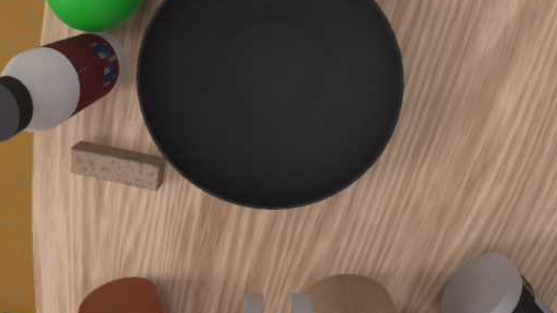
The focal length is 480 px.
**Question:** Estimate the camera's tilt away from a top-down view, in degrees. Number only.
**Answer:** 21

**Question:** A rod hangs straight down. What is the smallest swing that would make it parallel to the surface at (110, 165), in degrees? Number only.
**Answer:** 90

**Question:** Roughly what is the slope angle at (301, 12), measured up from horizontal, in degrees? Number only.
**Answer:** 26

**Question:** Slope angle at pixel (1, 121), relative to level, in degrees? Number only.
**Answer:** 0

